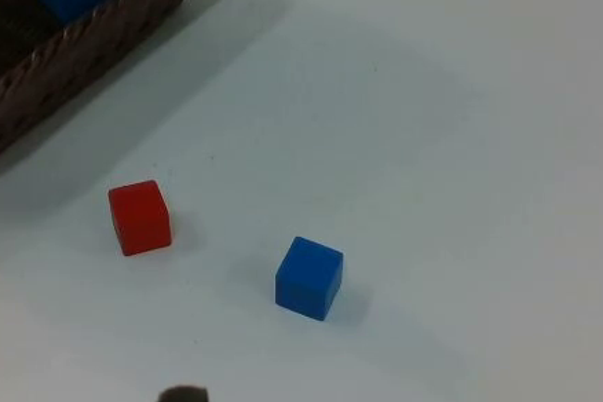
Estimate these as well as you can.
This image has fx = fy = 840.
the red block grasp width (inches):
1.2
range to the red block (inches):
18.2
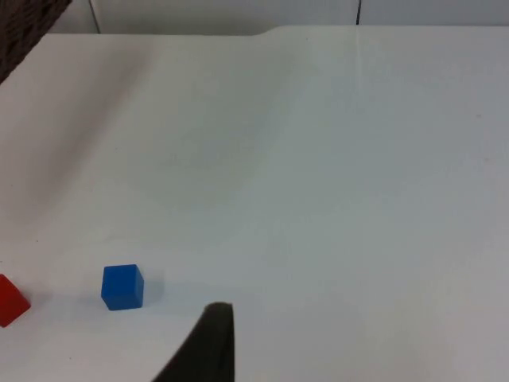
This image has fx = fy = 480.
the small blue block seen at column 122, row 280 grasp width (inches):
1.4
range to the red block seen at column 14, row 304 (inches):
16.6
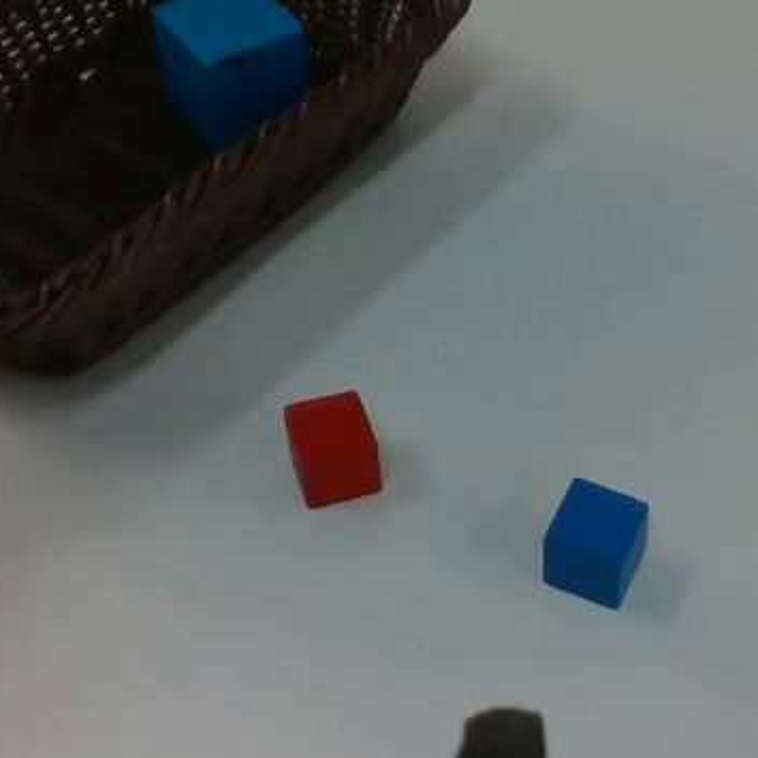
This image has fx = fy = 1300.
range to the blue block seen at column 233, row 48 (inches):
22.1
